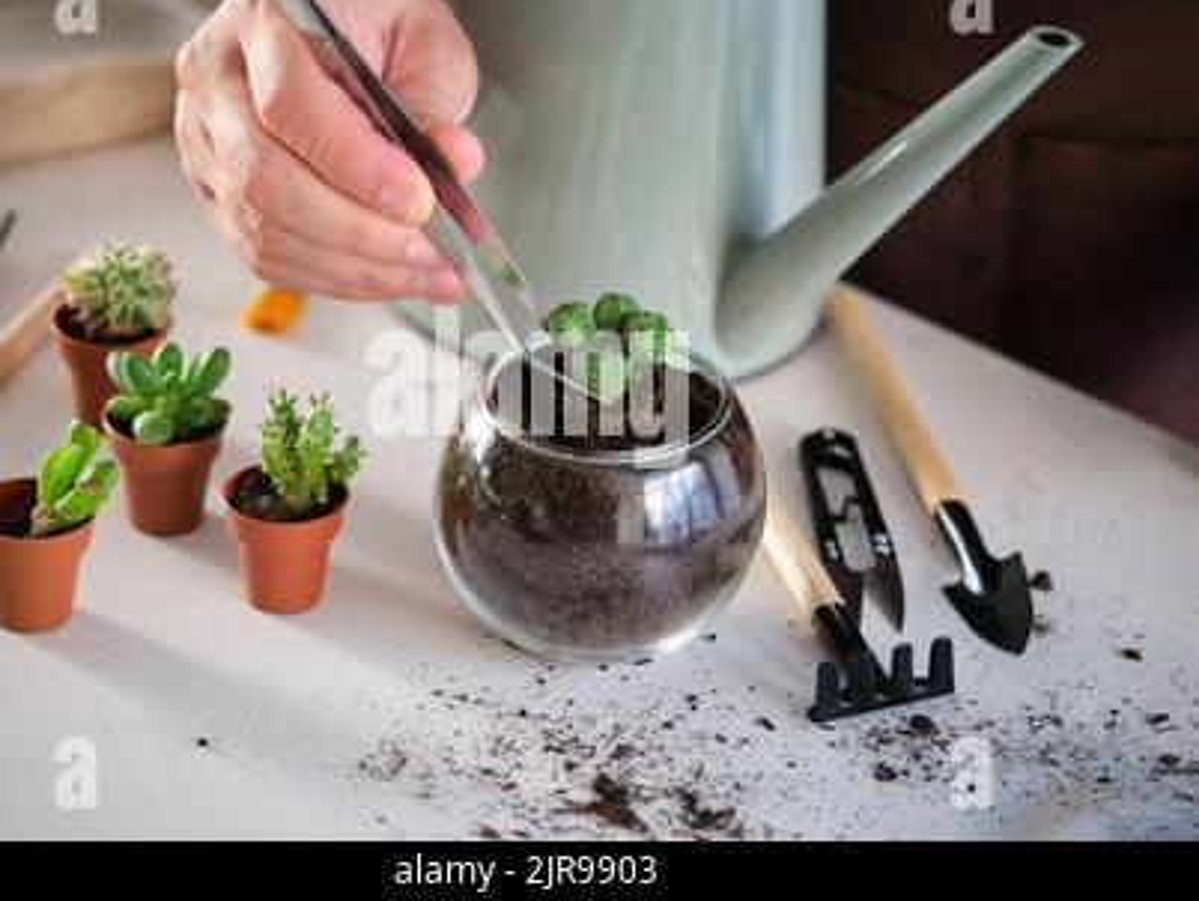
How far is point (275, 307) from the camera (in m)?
0.81
